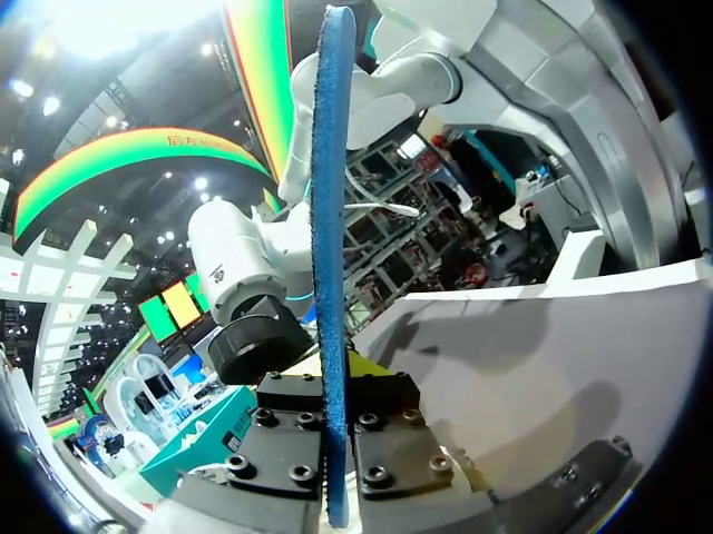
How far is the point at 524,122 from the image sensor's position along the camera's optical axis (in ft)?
1.02

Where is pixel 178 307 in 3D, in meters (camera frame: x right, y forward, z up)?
(-4.646, 5.178, -1.140)

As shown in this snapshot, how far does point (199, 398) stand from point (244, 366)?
219.34 inches

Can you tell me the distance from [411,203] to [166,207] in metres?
5.04

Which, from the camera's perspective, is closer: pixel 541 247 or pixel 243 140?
pixel 541 247

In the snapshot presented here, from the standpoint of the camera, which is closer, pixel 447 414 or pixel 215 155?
pixel 447 414

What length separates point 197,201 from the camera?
4.52 metres

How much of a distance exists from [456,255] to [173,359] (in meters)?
6.82

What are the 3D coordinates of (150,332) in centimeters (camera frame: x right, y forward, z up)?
(-506.2, 428.3, -169.5)

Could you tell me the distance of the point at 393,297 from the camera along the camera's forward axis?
2347mm

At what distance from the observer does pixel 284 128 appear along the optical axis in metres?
4.36

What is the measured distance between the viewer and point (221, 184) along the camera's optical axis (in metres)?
4.63

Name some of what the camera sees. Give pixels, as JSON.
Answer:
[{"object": "insole", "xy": [331, 223]}]

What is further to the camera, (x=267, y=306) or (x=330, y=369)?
(x=267, y=306)

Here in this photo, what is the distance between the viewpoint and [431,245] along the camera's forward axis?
8.353 ft

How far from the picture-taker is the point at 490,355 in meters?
0.27

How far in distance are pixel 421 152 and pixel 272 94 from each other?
3496 mm

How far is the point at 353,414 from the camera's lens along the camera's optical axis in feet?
0.23
